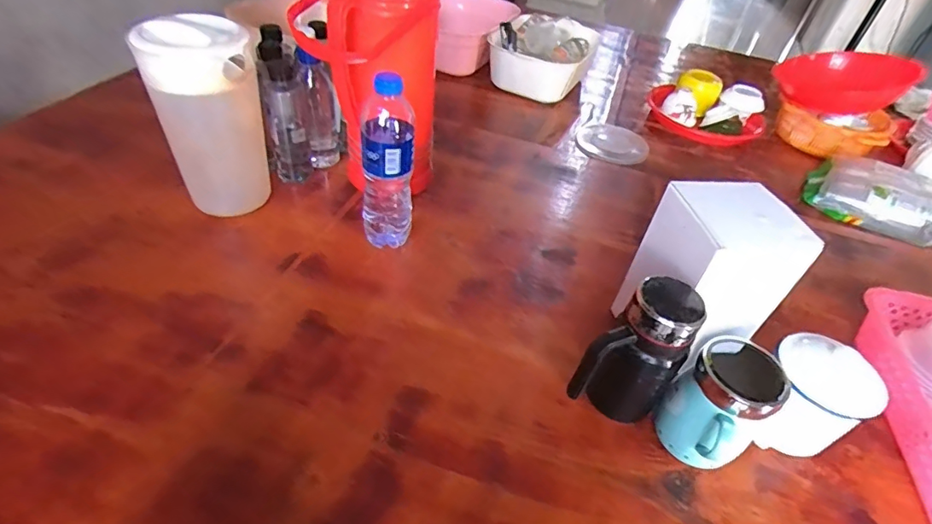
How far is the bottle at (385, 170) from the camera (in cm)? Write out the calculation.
Edge pixels: (388, 71), (387, 247)
True size ≈ 22.5 cm
Apparent size = sqrt((388 - 387)^2 + (247 - 71)^2) = 176 px
Focal length ≈ 490 px
Depth = focal length * true size / apparent size = 490 * 22.5 / 176 = 62.6 cm
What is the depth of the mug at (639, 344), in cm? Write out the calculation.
Edge pixels: (684, 283), (598, 411)
True size ≈ 15.2 cm
Apparent size = sqrt((684 - 598)^2 + (411 - 283)^2) = 154 px
Depth = focal length * true size / apparent size = 490 * 15.2 / 154 = 48.4 cm
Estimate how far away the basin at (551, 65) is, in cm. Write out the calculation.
Edge pixels: (487, 42), (599, 42)
True size ≈ 26.8 cm
Apparent size = 599 - 487 = 112 px
Depth = focal length * true size / apparent size = 490 * 26.8 / 112 = 117.2 cm
